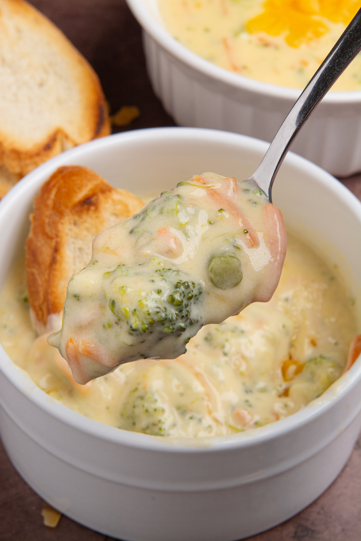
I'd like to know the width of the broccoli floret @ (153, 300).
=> Roughly 0.023 m.
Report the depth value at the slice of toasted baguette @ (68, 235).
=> Roughly 0.357 m.
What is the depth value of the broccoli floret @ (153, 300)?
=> Roughly 0.265 m.
